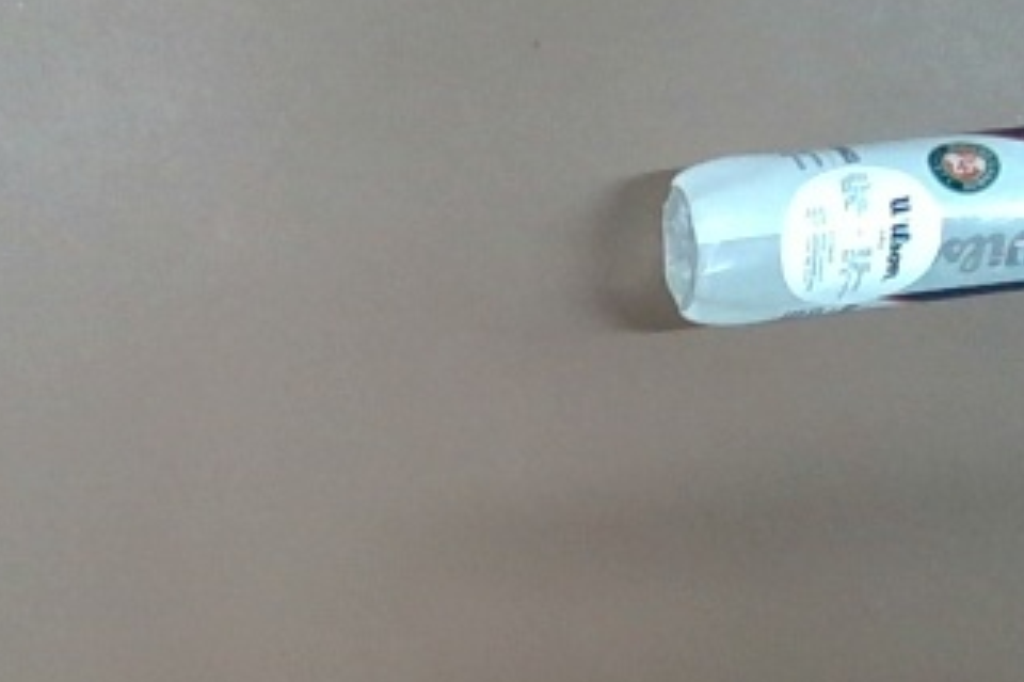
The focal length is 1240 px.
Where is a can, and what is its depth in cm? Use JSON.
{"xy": [923, 219], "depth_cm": 53.2}
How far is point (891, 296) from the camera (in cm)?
55.5
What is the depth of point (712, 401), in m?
0.624
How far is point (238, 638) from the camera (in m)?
0.653
